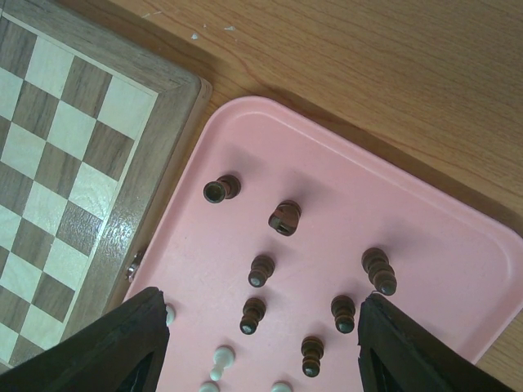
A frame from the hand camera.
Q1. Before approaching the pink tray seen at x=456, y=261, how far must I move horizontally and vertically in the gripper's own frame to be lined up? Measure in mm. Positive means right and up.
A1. (+120, -53)

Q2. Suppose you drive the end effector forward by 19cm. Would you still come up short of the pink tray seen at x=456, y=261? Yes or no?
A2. no

